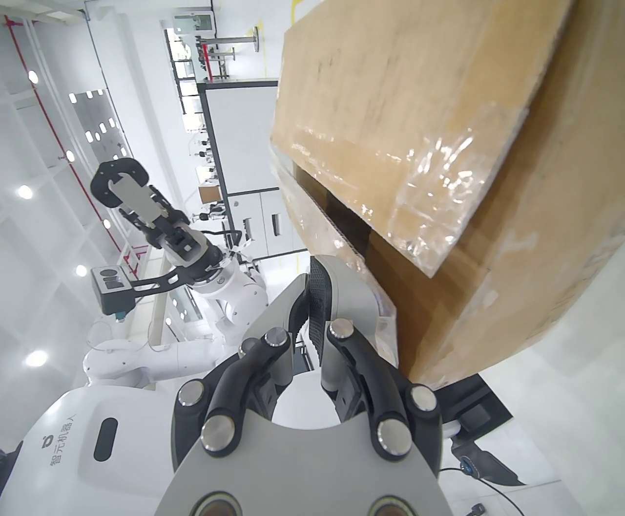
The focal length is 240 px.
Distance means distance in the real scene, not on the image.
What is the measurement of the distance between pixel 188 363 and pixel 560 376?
2.156ft

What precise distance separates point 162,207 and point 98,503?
0.384 metres

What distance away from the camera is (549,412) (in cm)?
21.5

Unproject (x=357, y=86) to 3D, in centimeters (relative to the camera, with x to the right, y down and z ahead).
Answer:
(3.2, -10.7, 14.3)

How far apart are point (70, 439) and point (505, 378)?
0.581 metres

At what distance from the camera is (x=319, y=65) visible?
0.183 metres

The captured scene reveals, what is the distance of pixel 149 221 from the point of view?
27.7cm

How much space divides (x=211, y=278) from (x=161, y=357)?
368 millimetres

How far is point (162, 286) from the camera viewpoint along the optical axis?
1.105 ft

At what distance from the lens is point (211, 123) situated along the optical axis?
74.5 cm

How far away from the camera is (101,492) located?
27.6 centimetres

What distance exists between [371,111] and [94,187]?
11.92 inches

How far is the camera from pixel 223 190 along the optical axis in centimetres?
87.2

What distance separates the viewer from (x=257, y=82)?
0.730 meters

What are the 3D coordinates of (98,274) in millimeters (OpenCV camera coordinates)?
(-260, 21, 288)

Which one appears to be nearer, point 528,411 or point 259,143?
point 528,411

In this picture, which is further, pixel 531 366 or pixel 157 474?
pixel 157 474

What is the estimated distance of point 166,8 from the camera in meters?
3.826

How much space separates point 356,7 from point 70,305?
223.56 inches

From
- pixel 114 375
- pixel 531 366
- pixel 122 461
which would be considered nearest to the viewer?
pixel 531 366

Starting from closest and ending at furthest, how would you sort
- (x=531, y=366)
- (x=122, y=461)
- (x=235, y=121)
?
(x=531, y=366)
(x=122, y=461)
(x=235, y=121)

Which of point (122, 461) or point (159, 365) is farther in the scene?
point (159, 365)

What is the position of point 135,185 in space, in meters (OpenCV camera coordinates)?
(-0.198, -0.082, 0.266)
